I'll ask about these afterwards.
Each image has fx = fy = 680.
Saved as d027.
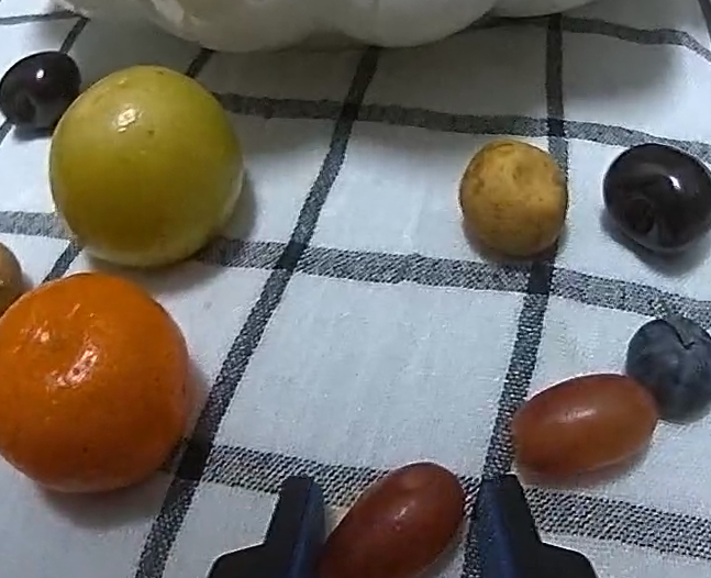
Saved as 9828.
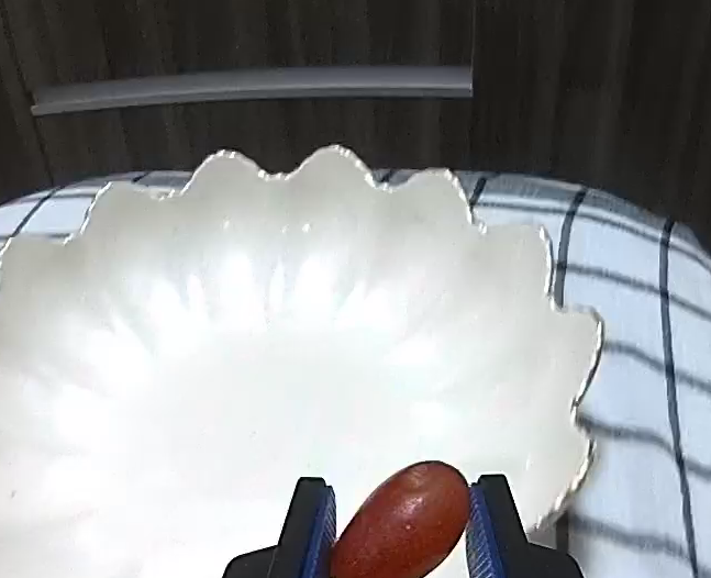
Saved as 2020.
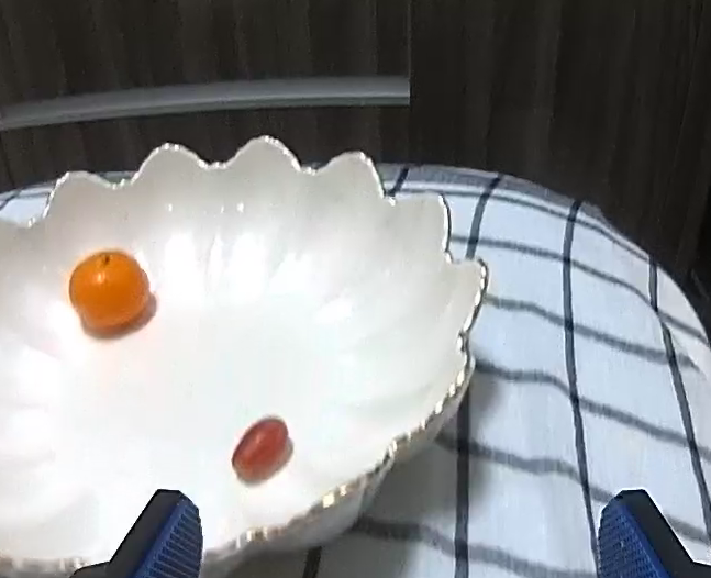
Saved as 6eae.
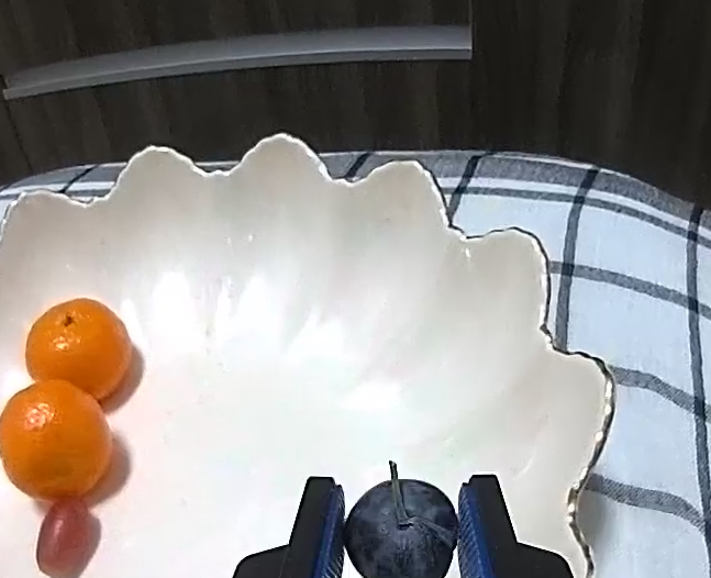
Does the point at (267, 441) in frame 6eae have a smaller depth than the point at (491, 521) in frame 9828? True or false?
False
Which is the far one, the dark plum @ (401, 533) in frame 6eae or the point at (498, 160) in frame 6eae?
The point at (498, 160) in frame 6eae
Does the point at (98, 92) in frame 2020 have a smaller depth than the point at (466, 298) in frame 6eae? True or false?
False
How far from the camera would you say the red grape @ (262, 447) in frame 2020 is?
About 27.5 centimeters
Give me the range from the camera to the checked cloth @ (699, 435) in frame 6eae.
About 22.4 centimeters
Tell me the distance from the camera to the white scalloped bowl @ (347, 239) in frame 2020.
About 36.9 centimeters
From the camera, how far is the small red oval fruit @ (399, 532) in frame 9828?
About 10.4 centimeters
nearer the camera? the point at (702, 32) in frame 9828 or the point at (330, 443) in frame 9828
The point at (330, 443) in frame 9828
